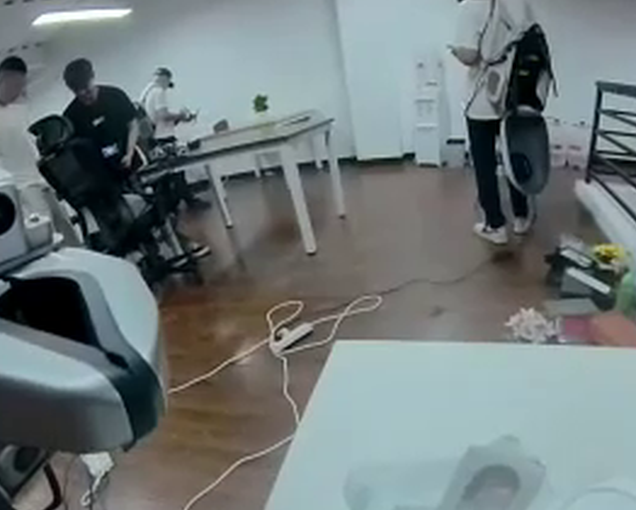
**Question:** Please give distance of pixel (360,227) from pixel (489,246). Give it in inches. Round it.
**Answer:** 40 in.

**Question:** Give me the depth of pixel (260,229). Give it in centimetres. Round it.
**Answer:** 329 cm.

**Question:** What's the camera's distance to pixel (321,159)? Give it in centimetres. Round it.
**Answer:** 491 cm.

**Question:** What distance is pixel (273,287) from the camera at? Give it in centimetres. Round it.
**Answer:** 227 cm.

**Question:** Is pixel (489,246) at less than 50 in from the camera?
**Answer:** No.

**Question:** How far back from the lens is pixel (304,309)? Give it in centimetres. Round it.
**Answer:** 196 cm.

